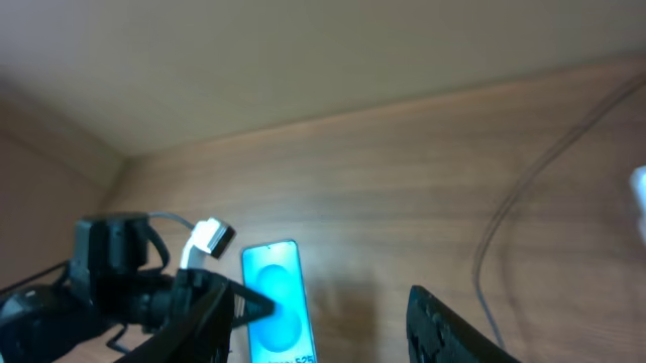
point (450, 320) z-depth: 7.0 cm
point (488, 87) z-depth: 51.6 cm
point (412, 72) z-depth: 53.0 cm
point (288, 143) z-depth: 67.2 cm
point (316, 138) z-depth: 64.0 cm
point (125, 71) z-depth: 64.9 cm
